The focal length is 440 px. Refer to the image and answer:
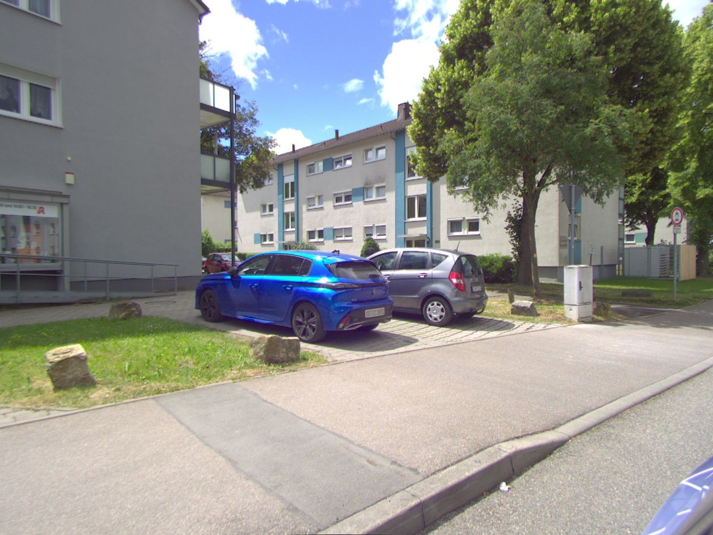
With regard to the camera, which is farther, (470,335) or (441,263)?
(441,263)

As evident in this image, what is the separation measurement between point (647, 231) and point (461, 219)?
102 feet

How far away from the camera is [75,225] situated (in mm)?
12365

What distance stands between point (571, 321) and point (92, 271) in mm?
12861

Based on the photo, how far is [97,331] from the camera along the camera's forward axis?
7068 millimetres

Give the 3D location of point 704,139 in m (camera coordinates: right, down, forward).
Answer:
(22.51, -7.99, 29.42)

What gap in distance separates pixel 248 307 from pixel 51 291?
571 cm

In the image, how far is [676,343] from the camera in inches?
315

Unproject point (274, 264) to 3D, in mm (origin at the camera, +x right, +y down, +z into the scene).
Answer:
(-1479, -53, 7909)

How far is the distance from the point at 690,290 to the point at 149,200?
20141mm

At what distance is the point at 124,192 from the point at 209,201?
47.7 m

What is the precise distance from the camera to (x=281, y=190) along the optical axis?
127 ft

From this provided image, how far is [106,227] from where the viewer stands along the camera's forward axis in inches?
514

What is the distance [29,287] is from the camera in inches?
453

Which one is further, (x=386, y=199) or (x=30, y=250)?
(x=386, y=199)

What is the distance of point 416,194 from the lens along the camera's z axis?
2828 cm

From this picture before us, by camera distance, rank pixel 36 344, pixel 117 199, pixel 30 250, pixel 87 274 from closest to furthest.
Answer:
pixel 36 344 < pixel 30 250 < pixel 87 274 < pixel 117 199

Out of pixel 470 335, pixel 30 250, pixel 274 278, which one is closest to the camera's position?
pixel 274 278

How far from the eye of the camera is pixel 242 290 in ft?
26.5

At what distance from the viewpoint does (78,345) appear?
6.14 meters

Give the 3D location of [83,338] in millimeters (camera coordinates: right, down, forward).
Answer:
(-4171, 1042, 6626)

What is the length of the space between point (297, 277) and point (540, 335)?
449 cm

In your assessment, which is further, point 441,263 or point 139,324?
point 441,263
